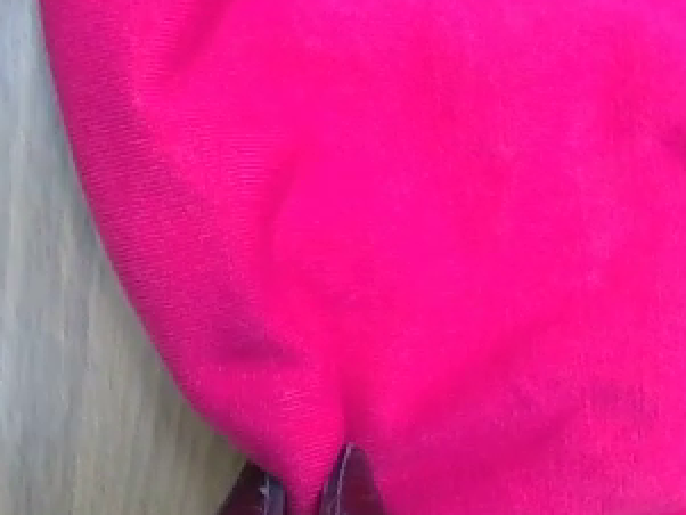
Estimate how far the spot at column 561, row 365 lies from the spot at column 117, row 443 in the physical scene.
2.9 inches
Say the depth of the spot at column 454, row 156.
5.9 inches
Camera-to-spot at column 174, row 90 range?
5.5 inches
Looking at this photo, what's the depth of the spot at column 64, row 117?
5.6 inches
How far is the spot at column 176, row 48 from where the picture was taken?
5.5 inches
